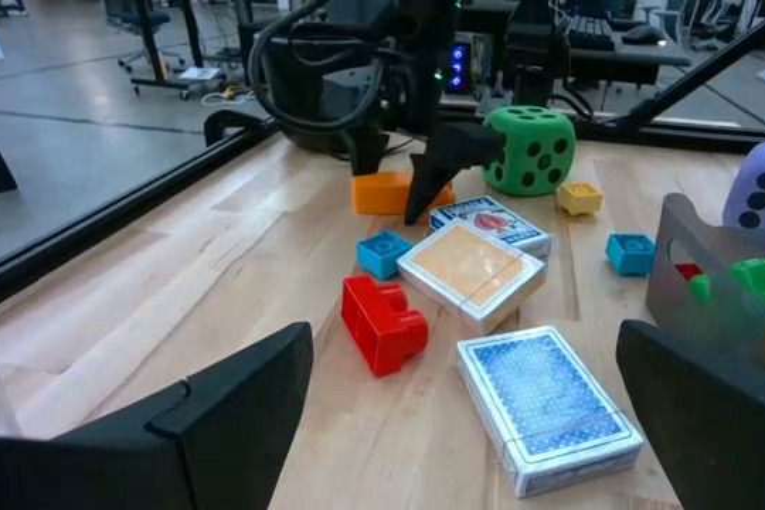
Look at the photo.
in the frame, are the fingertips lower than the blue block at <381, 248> Yes.
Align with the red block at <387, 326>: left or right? Left, judging by the image.
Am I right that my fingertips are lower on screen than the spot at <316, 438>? No.
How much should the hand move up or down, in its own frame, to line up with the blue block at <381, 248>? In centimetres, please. Move 6 cm down.
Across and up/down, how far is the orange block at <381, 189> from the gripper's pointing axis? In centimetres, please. Shift 6 cm left and 3 cm down.
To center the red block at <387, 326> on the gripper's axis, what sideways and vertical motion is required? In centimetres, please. Move 3 cm left and 8 cm down.
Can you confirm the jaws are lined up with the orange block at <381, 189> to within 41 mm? no
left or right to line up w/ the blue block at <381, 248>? Left, no doubt.
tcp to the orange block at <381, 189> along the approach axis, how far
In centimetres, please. The orange block at <381, 189>: 35 cm.
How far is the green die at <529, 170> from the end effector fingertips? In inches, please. About 16 in.
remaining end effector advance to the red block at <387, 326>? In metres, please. 0.15 m or so.
